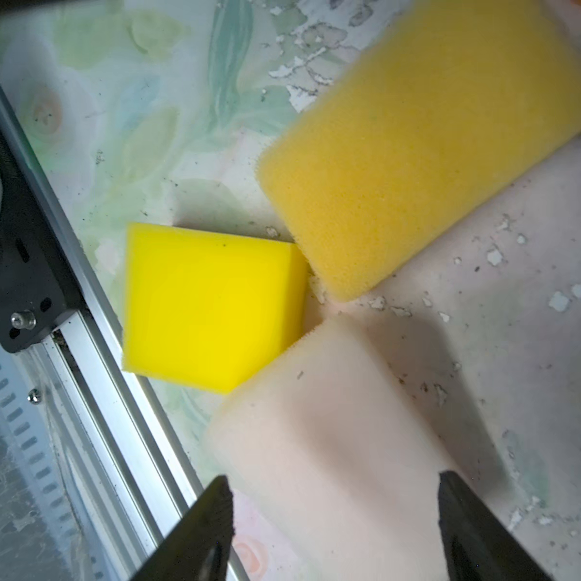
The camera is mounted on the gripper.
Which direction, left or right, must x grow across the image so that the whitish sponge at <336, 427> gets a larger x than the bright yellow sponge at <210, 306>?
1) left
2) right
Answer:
2)
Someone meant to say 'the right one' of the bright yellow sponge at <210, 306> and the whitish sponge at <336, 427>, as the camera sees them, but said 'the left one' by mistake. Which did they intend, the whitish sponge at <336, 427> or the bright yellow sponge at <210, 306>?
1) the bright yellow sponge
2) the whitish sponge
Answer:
2)
